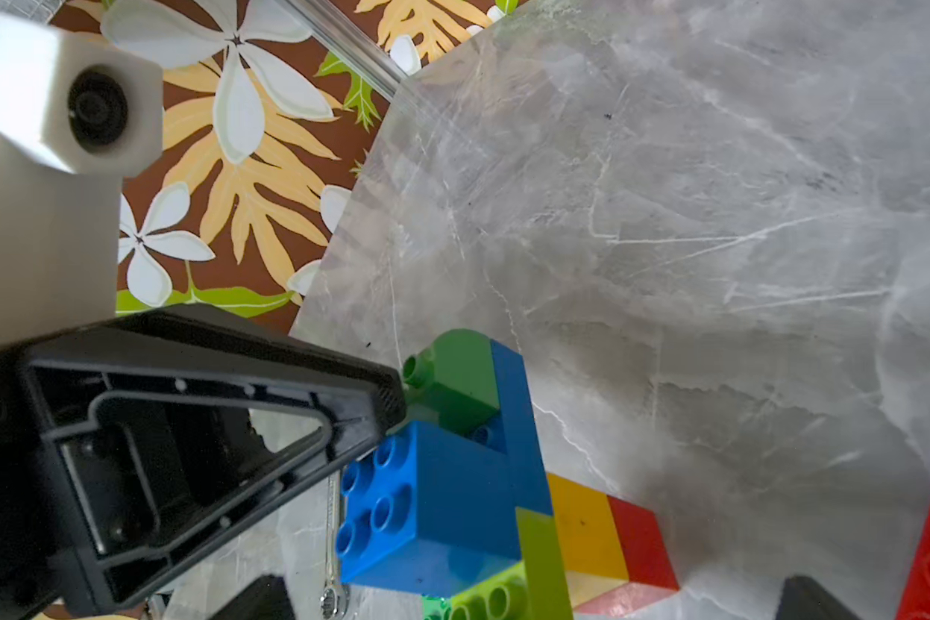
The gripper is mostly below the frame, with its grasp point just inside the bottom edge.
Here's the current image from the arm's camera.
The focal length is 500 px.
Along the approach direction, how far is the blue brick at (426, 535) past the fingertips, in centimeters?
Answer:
2.6 cm.
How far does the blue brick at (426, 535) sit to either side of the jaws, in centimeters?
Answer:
2.7 cm left.
